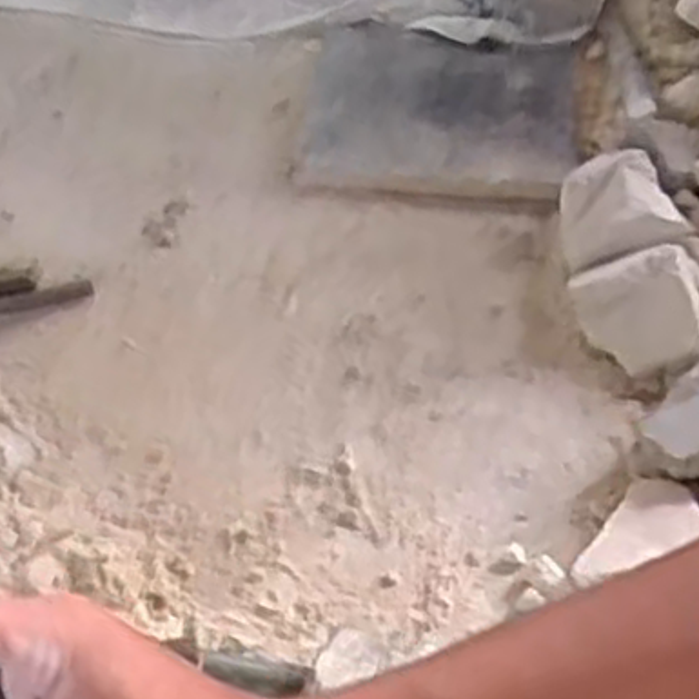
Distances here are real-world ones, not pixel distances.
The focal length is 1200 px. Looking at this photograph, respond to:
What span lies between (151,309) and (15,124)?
28.5 cm

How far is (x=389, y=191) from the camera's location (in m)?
1.028

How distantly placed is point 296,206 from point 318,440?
9.88 inches

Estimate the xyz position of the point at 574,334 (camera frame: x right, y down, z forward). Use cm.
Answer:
(17.0, -1.1, 92.0)

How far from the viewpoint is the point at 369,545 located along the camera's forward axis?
80.7 cm

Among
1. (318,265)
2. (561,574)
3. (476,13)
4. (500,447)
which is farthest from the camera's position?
(476,13)

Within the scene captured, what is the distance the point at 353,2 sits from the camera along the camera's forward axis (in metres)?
1.210

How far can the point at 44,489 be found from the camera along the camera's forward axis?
839mm

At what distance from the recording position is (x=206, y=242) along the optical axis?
100.6 cm

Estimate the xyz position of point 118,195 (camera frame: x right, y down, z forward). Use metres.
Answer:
(-0.200, -0.134, 1.031)

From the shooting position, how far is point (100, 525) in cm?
81.4

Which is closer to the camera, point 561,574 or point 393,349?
point 561,574

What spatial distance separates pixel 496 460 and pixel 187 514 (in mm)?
215

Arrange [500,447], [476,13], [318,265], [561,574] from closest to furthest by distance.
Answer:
[561,574], [500,447], [318,265], [476,13]

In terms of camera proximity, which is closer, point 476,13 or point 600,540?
point 600,540

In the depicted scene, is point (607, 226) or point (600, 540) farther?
point (607, 226)

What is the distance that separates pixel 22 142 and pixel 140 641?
0.833 m

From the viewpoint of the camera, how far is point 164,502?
32.75 inches

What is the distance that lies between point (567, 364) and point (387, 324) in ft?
0.476

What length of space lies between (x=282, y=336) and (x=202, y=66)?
0.360m

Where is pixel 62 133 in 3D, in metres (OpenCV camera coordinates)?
(-0.264, -0.198, 1.088)

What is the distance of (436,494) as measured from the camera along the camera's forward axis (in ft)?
2.704

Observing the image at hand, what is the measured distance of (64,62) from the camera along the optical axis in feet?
3.777
